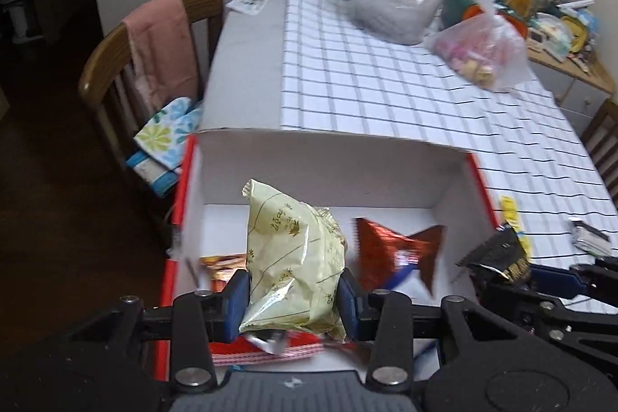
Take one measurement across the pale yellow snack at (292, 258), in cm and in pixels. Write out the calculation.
True size ≈ 4.3 cm
Edges: (246, 258), (344, 260)
Size in pixels = √((344 - 246)² + (260 - 258)²) = 98 px
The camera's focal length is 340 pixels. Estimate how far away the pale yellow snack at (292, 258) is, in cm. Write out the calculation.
Distance from the camera = focal length × true size / size in pixels = 340 × 4.3 / 98 = 14.9 cm
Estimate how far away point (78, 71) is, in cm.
164.3
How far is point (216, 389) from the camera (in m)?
0.057
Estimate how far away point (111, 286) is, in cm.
97.7
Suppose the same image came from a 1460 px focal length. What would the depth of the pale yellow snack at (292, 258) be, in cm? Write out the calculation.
Distance from the camera = focal length × true size / size in pixels = 1460 × 4.3 / 98 = 64.1 cm
